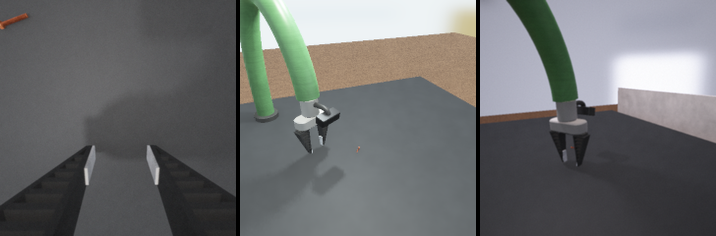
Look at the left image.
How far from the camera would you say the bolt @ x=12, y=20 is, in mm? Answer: around 111 millimeters
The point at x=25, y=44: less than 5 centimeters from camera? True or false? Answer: false
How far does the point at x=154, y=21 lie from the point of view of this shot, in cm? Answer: around 11.4 centimeters
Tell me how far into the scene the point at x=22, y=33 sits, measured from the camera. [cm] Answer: around 11.6 centimeters
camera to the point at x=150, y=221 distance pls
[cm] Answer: around 15.9 centimeters
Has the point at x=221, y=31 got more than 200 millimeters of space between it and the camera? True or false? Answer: false
